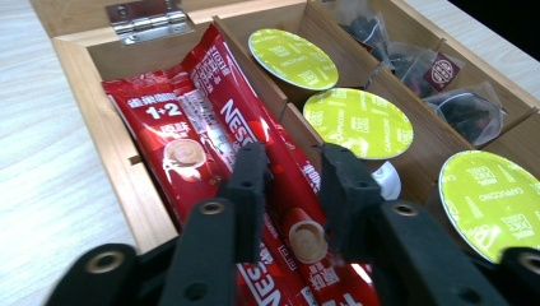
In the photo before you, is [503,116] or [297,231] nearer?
[297,231]

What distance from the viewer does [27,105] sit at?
188mm

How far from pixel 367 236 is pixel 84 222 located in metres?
0.155

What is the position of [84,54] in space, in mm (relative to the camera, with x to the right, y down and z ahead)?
(-84, -45, 124)

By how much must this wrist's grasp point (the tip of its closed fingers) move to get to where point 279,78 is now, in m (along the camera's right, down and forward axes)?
(-0.005, -0.043, 0.020)

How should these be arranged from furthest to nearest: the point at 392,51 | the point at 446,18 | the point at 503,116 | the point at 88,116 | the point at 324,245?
the point at 446,18 > the point at 392,51 > the point at 503,116 > the point at 88,116 > the point at 324,245

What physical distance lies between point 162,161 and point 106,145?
0.073 ft

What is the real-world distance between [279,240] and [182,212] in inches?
1.35

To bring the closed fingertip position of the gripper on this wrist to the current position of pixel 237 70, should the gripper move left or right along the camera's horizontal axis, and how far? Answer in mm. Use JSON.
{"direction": "left", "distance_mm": 23}

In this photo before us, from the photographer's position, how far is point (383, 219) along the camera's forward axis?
2.52 inches

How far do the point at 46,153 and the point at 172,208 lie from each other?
132 mm

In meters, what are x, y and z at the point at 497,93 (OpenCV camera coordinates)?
(0.145, -0.038, 0.174)

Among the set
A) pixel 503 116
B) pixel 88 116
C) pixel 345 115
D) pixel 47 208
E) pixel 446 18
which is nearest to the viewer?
pixel 88 116

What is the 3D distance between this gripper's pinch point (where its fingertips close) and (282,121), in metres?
0.030

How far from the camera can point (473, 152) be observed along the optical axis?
12.5 centimetres

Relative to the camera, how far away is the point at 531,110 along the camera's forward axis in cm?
16.5

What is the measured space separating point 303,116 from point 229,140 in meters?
0.037

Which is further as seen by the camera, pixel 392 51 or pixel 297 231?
pixel 392 51

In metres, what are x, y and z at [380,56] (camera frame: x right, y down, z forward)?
(0.074, -0.065, 0.185)

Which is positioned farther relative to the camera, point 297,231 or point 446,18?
point 446,18

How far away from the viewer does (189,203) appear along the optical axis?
9.2cm

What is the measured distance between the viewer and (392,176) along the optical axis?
160 mm

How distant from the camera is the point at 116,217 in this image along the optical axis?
159 millimetres

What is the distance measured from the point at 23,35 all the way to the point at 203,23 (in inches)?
7.05

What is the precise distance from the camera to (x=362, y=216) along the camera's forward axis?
0.232 feet

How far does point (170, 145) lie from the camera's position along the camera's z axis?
0.104 m

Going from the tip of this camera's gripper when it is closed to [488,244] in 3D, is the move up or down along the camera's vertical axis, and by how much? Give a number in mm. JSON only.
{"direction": "down", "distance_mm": 26}
